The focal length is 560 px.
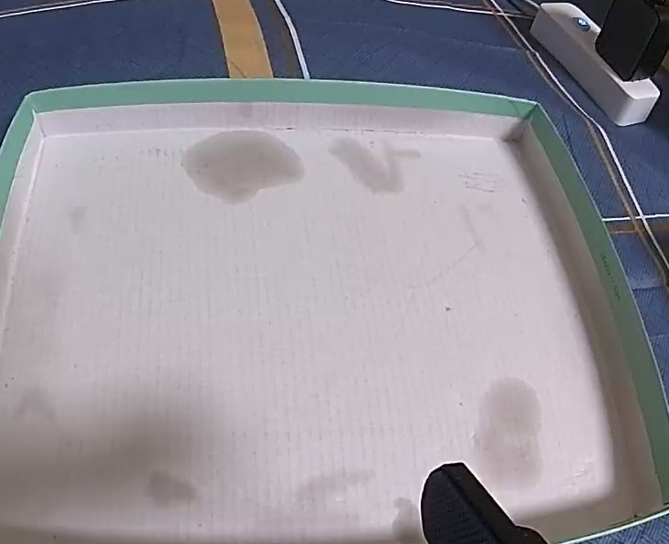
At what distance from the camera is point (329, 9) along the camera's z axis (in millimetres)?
377

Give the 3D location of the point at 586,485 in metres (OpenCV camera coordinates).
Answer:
(0.117, 0.088, 0.218)

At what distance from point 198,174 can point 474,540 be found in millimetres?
225

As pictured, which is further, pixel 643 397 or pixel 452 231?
pixel 452 231

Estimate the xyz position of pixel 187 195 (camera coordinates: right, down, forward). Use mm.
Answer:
(-70, -37, 261)

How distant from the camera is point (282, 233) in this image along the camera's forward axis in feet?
0.85

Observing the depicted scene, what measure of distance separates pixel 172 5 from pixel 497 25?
0.26 m

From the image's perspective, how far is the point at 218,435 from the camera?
0.20m

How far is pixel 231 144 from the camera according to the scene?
284 mm

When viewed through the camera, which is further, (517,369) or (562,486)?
(517,369)

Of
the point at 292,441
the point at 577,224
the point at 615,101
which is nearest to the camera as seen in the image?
the point at 292,441

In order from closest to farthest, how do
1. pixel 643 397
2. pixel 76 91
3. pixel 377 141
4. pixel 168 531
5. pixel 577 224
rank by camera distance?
1. pixel 168 531
2. pixel 643 397
3. pixel 76 91
4. pixel 577 224
5. pixel 377 141

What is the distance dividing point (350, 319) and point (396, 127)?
12.6cm

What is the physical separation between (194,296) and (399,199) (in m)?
0.12

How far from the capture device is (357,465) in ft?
0.67

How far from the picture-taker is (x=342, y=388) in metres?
0.22

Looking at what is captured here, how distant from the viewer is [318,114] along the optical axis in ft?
0.97

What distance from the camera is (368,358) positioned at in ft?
0.76

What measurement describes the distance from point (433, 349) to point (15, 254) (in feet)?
0.63

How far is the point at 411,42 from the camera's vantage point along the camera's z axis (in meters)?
0.37

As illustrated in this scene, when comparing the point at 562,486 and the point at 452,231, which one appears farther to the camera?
the point at 452,231

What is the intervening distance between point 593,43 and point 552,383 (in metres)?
0.29

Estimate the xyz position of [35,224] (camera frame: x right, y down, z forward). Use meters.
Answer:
(-0.140, -0.025, 0.237)
